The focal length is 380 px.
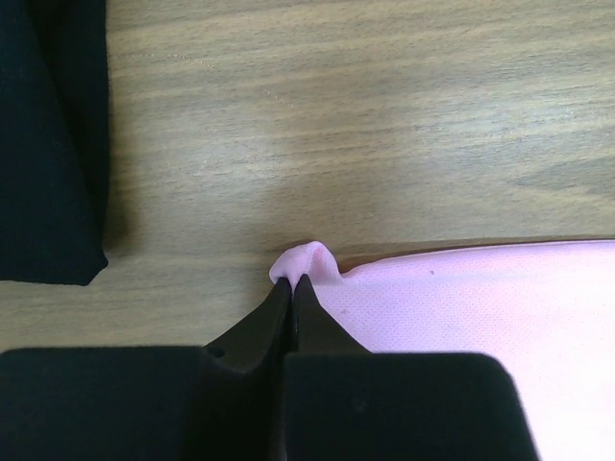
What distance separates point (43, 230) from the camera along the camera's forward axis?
0.123m

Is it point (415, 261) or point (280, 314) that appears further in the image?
point (415, 261)

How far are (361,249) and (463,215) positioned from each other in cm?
4.2

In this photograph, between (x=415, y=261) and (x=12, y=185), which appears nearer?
(x=12, y=185)

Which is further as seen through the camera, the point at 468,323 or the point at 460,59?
the point at 468,323

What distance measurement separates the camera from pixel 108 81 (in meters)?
0.134

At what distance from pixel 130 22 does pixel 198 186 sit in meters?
0.061

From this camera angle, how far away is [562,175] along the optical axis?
14.4 centimetres

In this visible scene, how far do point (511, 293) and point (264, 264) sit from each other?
0.101 metres

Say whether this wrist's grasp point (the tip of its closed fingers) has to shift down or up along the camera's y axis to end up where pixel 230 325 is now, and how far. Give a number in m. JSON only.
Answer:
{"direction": "down", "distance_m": 0.021}

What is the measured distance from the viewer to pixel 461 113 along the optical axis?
0.138 meters

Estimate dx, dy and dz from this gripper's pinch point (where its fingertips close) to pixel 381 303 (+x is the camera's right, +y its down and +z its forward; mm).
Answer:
(35, 11, 3)

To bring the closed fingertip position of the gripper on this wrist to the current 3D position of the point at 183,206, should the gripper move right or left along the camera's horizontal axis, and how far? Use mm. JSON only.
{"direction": "left", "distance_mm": 44}

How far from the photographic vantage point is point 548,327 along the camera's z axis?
0.156m

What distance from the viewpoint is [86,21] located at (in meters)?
0.124

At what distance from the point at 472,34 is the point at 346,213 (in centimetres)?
7.8

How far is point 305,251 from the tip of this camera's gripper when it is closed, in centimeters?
1.2

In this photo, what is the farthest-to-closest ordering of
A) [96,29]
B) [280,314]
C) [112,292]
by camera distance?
[112,292], [96,29], [280,314]

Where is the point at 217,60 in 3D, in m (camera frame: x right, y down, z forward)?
(-0.033, -0.062, 0.133)

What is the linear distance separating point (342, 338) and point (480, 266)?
90 mm

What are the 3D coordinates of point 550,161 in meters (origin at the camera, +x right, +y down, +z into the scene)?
(0.092, -0.028, 0.142)

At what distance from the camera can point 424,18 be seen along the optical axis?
0.427ft

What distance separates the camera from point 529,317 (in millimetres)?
155

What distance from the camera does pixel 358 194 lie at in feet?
0.475

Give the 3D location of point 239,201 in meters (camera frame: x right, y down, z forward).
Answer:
(-0.027, -0.013, 0.145)

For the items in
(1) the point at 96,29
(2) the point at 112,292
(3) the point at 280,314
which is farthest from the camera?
(2) the point at 112,292

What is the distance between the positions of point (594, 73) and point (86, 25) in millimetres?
178
